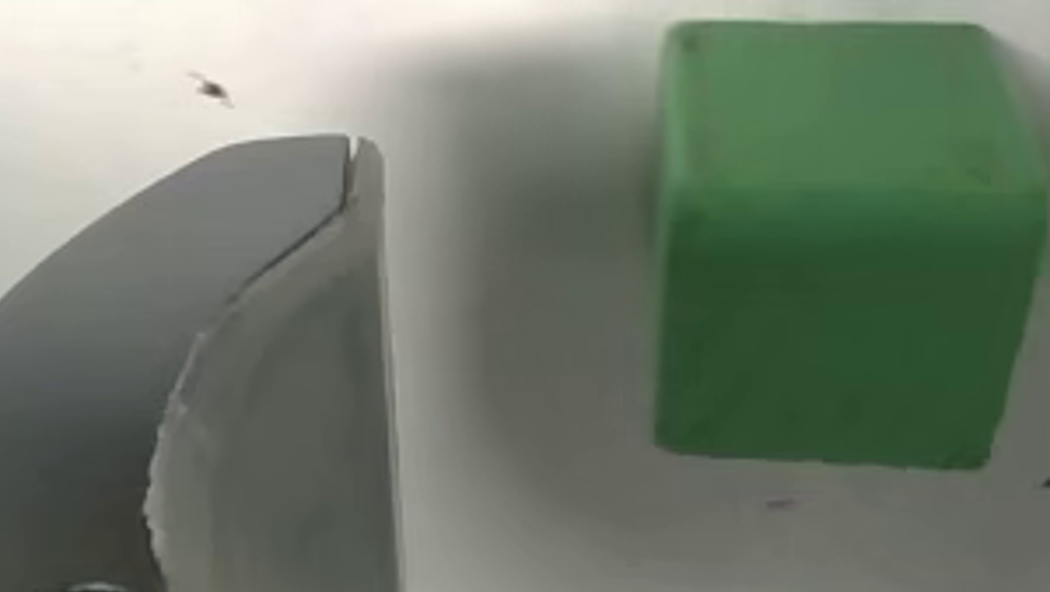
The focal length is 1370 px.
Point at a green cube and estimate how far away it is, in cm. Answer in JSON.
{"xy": [852, 169], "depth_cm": 14.4}
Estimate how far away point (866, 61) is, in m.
0.164
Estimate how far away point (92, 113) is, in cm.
20.0
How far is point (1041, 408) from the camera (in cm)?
20.4
